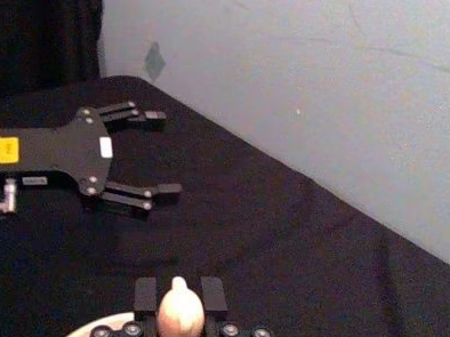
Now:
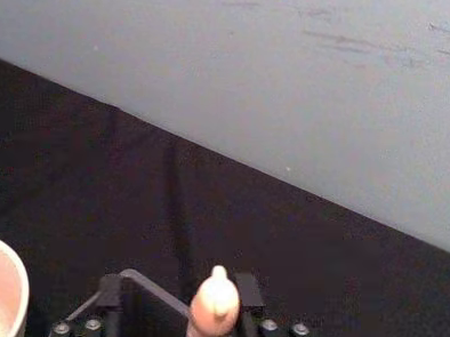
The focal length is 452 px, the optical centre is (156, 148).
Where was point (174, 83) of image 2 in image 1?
[393, 168]
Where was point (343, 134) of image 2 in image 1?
out of view
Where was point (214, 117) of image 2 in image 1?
[442, 216]
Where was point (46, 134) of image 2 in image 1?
[234, 197]
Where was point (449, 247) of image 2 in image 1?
out of view
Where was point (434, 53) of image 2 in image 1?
out of view
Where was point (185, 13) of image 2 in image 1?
[431, 94]
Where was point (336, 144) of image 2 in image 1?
out of view
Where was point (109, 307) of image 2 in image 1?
on the gripper
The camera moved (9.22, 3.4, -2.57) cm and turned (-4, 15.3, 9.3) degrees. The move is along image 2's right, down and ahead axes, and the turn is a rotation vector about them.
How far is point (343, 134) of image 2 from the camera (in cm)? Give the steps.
In image 1: out of view, so can't triangulate
Depth by eye ~ 42.3 cm
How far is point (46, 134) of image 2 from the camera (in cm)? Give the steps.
In image 1: (234, 197)
Lens distortion: small
With the camera's turn undone = (234, 197) rotated by (4, -15.3, -9.3) degrees = (117, 162)
Disparity in x = 117 - 46 = 71 px
Pixels from centre = 117 - 156 = -39 px
Depth = (focal length * move right - pixels from centre * move ahead) / disparity = (452 * 9.22 - (-39) * (-2.57)) / 71 = (4167.44 - 100.23) / 71 = 4067.21 / 71 = 57.3 cm
